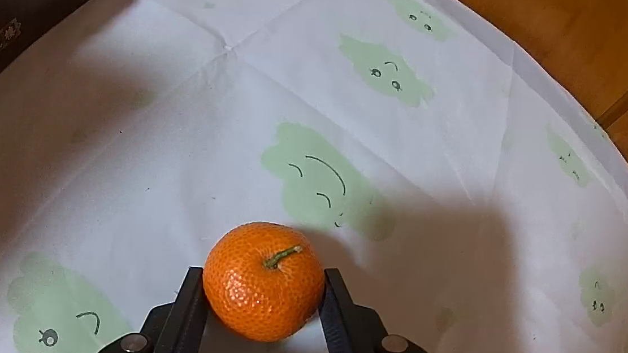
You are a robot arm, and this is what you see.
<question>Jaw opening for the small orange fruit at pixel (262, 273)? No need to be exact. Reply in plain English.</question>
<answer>That'd be about 4 cm.</answer>
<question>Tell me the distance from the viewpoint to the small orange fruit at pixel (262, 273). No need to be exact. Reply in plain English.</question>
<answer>It's about 10 cm away.</answer>
